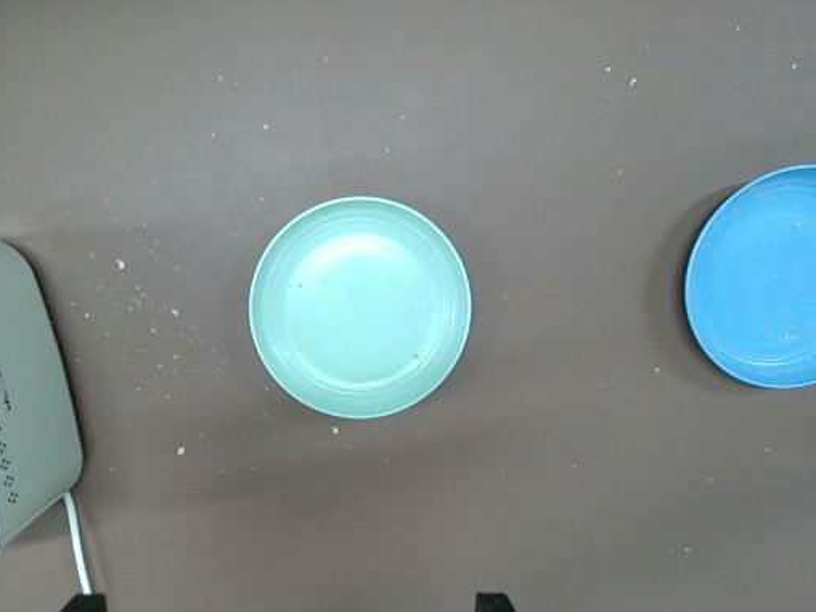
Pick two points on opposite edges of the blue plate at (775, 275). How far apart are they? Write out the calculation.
Real span ≈ 18.9 cm
Opposite edges: (762, 177), (762, 386)
Span in the image = 386 - 177 = 209 px
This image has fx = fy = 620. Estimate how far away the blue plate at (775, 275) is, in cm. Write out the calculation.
Depth = focal length * real span / span in the image = 620 * 18.9 / 209 = 56.1 cm
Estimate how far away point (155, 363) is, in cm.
58.6
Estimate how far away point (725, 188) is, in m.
0.554
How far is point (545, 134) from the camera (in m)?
0.547
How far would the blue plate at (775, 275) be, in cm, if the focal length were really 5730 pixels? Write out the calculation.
Depth = focal length * real span / span in the image = 5730 * 18.9 / 209 = 518.2 cm
